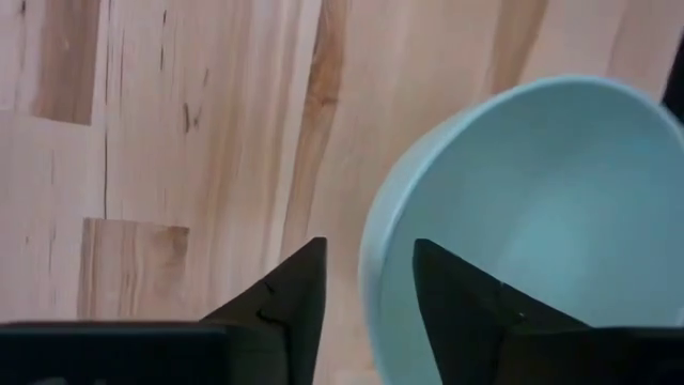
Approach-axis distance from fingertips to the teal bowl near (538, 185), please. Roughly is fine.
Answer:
6cm.
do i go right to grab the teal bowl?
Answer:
Yes.
